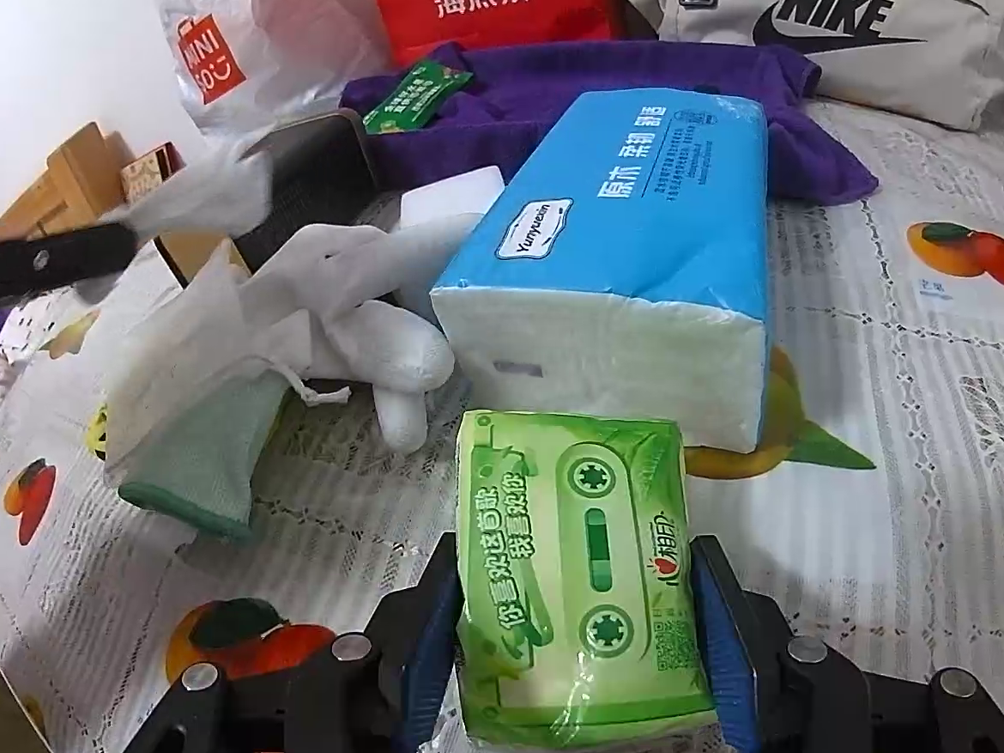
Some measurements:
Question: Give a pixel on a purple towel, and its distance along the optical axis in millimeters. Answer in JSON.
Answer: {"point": [613, 77], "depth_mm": 378}

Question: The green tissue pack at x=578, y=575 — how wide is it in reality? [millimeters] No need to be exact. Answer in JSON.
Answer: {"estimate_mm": 44}

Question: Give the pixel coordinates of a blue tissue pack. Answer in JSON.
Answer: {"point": [638, 232]}

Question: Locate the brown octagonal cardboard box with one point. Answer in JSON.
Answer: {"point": null}

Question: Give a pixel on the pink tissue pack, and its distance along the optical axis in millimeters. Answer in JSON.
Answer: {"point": null, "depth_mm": null}

